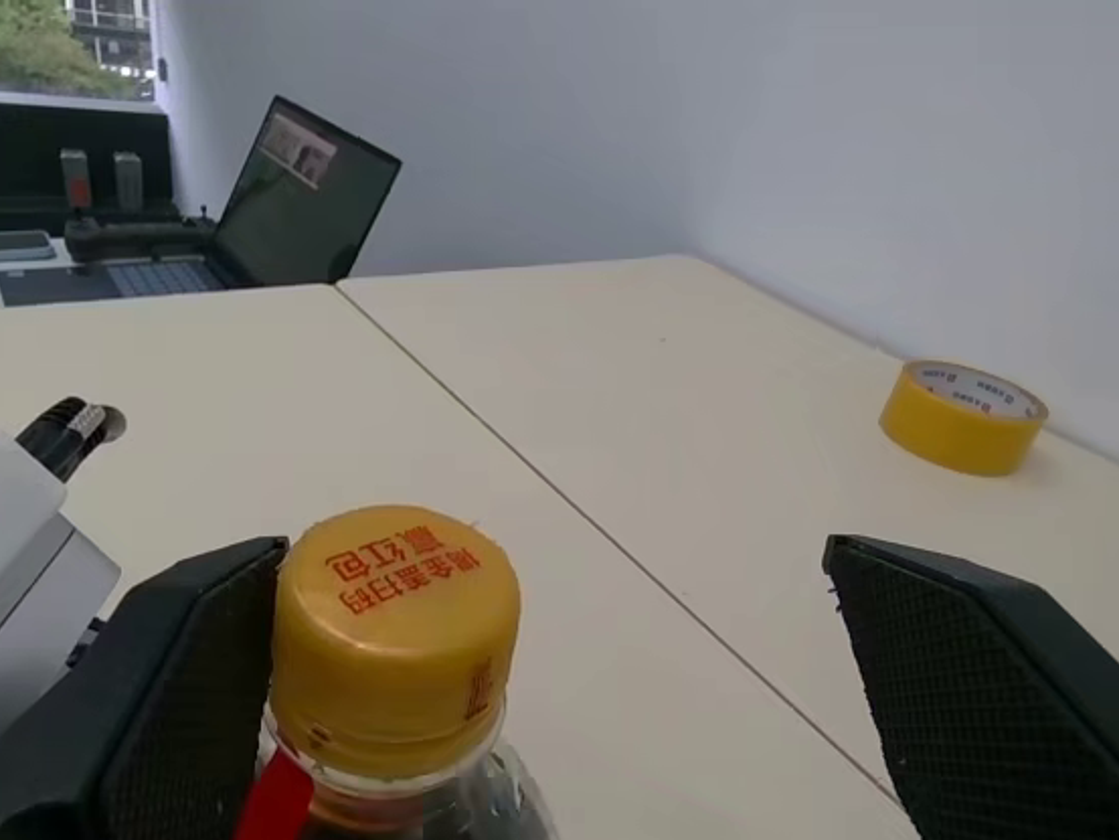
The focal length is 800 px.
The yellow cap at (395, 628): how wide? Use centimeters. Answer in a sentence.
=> From the image, the width of the yellow cap at (395, 628) is estimated at 2.5 centimeters.
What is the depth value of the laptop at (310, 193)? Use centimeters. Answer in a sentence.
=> In this image, the depth of the laptop at (310, 193) is roughly 91.5 centimeters.
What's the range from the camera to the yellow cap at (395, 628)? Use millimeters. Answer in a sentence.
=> The yellow cap at (395, 628) has a depth from the camera of 82 millimeters.
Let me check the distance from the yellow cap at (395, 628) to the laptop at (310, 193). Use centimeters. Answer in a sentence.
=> The vector from the yellow cap at (395, 628) to the laptop at (310, 193) has a length of 92.0 centimeters.
